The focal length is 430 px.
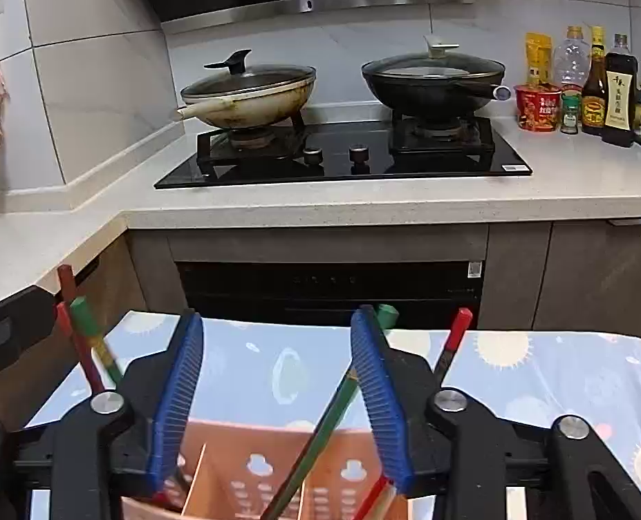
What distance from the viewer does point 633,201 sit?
610mm

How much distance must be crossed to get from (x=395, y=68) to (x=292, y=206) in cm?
38.1

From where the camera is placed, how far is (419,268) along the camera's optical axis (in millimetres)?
757

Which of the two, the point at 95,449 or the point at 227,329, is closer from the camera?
the point at 95,449

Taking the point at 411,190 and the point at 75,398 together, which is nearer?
the point at 75,398

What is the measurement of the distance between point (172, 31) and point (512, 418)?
1251mm

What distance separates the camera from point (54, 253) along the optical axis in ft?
2.044

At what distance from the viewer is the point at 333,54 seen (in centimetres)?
110.2

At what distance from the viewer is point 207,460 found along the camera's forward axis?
0.796 ft

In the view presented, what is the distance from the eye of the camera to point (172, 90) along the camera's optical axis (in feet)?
3.945

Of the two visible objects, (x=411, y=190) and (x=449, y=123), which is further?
(x=449, y=123)

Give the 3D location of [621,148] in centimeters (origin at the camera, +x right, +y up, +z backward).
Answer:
(73.6, 24.2, -82.4)

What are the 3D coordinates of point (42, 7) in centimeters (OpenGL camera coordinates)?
(-55.7, 50.5, -62.1)

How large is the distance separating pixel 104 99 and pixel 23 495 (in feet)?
3.374

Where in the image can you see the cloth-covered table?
(586, 407)

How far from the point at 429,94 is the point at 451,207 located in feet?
0.868

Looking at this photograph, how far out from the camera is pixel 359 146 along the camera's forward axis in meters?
0.822

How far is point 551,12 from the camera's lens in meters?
0.938
